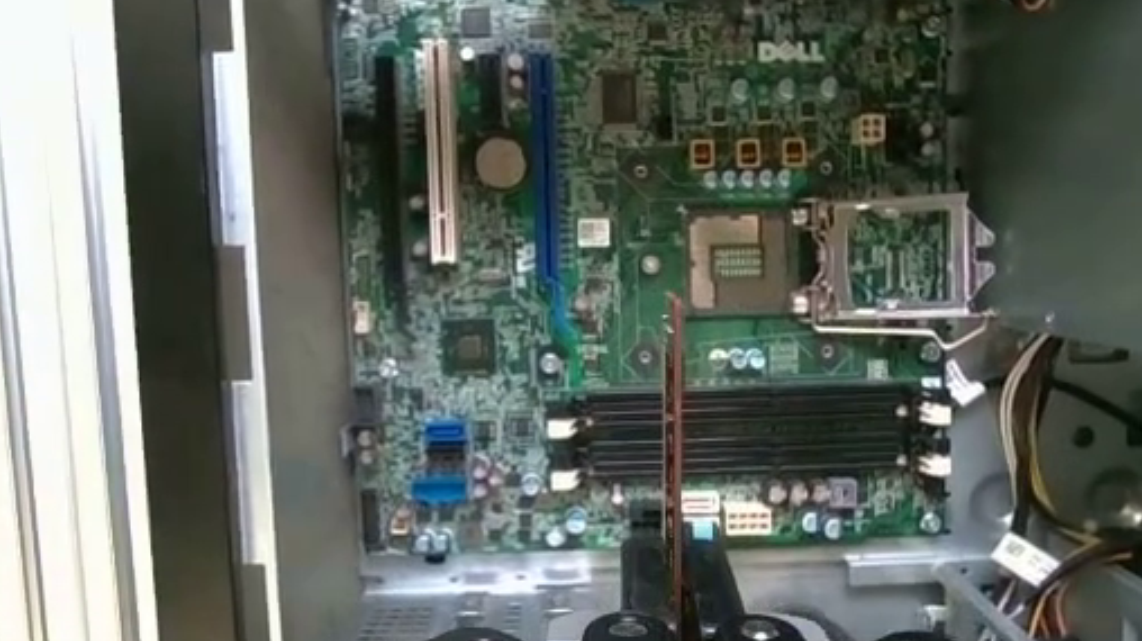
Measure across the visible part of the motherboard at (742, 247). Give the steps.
Physical size ≈ 24.3 cm
Opposite edges: (347, 257), (965, 242)
Size in pixels = √((965 - 347)² + (257 - 242)²) = 618 px
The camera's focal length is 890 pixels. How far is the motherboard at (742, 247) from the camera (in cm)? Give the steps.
Distance from the camera = focal length · physical size / size in pixels = 890 · 24.3 / 618 = 35.0 cm
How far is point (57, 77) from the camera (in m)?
0.364
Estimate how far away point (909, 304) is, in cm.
35.0
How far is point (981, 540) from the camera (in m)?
0.384
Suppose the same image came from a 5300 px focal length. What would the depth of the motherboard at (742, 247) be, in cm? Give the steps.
Distance from the camera = focal length · physical size / size in pixels = 5300 · 24.3 / 618 = 208.4 cm
